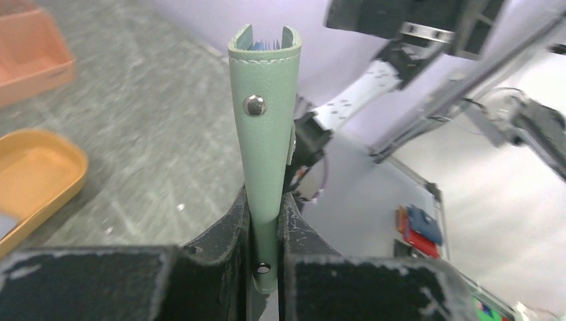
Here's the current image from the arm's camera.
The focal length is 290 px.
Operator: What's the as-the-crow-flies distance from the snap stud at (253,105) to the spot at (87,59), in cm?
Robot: It comes to 60.4 centimetres.
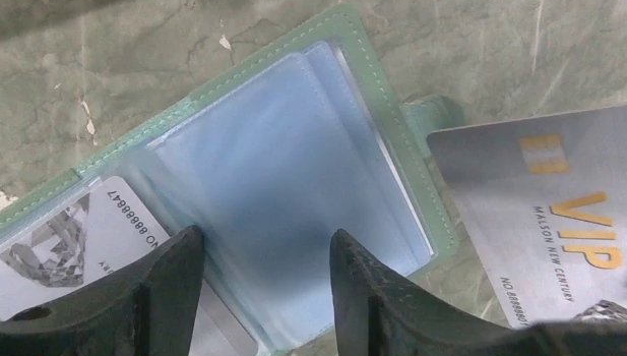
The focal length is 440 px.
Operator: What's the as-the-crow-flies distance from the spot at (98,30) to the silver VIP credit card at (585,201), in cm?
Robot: It comes to 13.8 centimetres.
